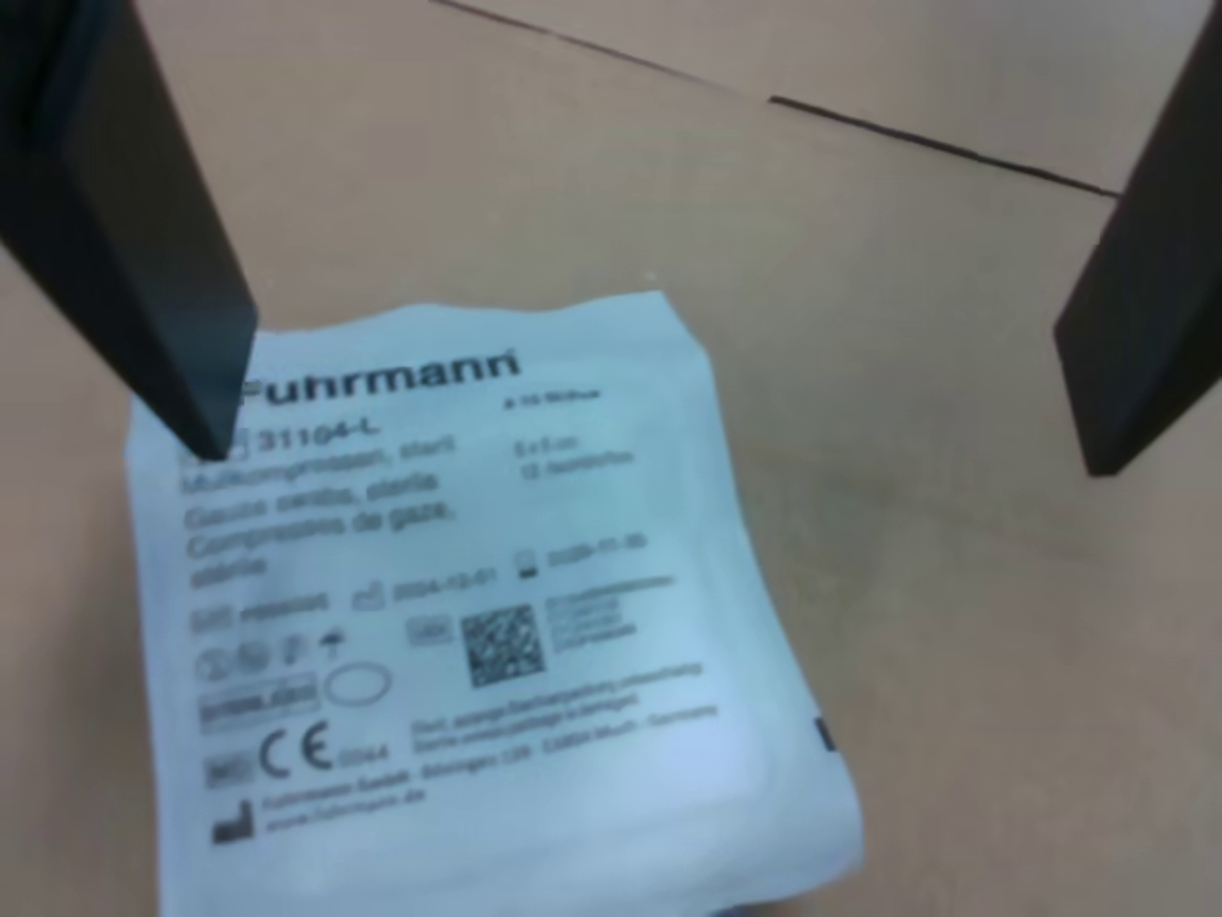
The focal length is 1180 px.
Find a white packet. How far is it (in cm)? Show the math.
Location: (487, 633)
Endpoints: (144, 642), (767, 594)
Apparent span = √((767 − 144)² + (642 − 594)²) = 625 px
Actual span ≈ 7.0 cm
Depth = focal length × actual span / apparent span = 1180 × 7.0 / 625 = 13.2 cm
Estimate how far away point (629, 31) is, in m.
0.225
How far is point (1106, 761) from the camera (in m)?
0.160
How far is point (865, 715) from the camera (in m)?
0.160
